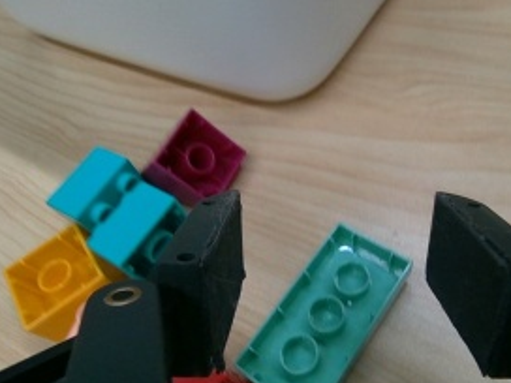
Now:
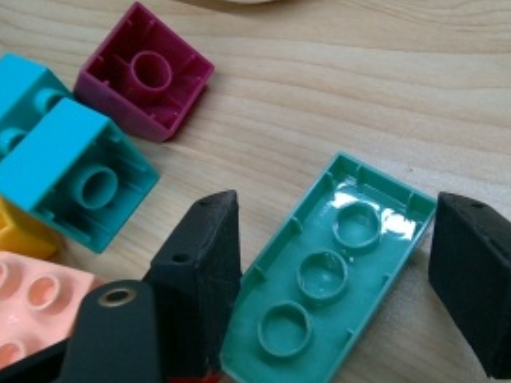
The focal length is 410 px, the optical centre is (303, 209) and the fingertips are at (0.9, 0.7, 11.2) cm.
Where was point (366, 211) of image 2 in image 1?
[358, 268]
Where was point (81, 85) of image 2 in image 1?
[151, 171]
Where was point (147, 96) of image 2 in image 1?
[196, 176]
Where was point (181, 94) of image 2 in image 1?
[220, 172]
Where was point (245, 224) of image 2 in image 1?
[269, 275]
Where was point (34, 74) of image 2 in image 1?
[117, 163]
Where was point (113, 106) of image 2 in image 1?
[173, 185]
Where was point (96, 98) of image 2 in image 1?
[160, 180]
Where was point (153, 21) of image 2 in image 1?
[202, 122]
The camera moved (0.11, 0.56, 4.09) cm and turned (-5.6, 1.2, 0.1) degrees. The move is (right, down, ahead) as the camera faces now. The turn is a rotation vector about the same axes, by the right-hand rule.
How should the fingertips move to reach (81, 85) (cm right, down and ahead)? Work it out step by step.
Same point in image 1: (151, 171)
Lens distortion: small
Corrected for the turn = (151, 171) rotated by (5.6, -1.2, -0.1) degrees = (139, 130)
Disparity in x = 139 − 81 = 58 px
Pixels from centre = 139 − 303 = -164 px
Depth = (focal length × move right − pixels from centre × move ahead) / disparity = (410 × 0.11 − (-164) × 4.09) / 58 = (45.1 − (-670.76)) / 58 = 715.86 / 58 = 12.3 cm
Right of the camera = (x − centre x) × depth / focal length = (81 − 303) × 12.3 / 410 = -6.7 cm
Down from the camera = (y − centre y) × depth / focal length = (85 − 209) × 12.3 / 410 = -3.7 cm
Offset = (right, down, depth) − fingertips = (-6.7, -3.7, 12.3) − (0.9, 0.7, 11.2) = (-7.6, -4.4, 1.1) cm
Between the fingers? no
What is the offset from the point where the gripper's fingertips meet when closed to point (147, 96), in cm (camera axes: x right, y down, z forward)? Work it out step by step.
Same point in image 1: (196, 176)
Lens distortion: small
Corrected for the turn = (196, 176) rotated by (5.6, -1.2, -0.1) degrees = (185, 135)
Disparity in y = 135 − 96 = 39 px
Pixels from centre = 135 − 209 = -74 px
Depth = (focal length × move down − pixels from centre × move ahead) / disparity = (410 × 0.56 − (-74) × 4.09) / 39 = (229.6 − (-302.66)) / 39 = 532.26 / 39 = 13.6 cm
Right of the camera = (x − centre x) × depth / focal length = (147 − 303) × 13.6 / 410 = -5.2 cm
Down from the camera = (y − centre y) × depth / focal length = (96 − 209) × 13.6 / 410 = -3.7 cm
Offset = (right, down, depth) − fingertips = (-5.2, -3.7, 13.6) − (0.9, 0.7, 11.2) = (-6.1, -4.4, 2.4) cm
Between the fingers? no
